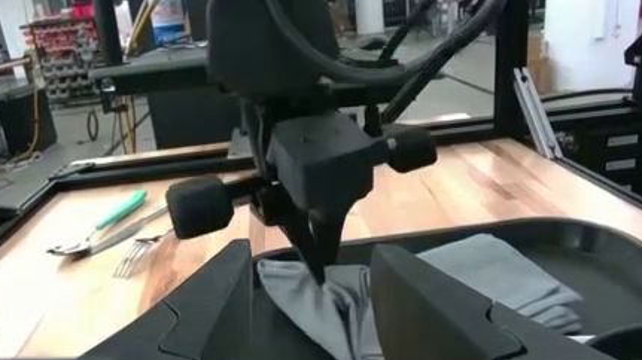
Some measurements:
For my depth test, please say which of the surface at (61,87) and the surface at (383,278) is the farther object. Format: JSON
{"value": "surface at (61,87)"}
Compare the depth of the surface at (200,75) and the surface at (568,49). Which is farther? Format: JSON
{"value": "surface at (568,49)"}
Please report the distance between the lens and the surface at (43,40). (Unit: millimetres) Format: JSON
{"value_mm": 4371}
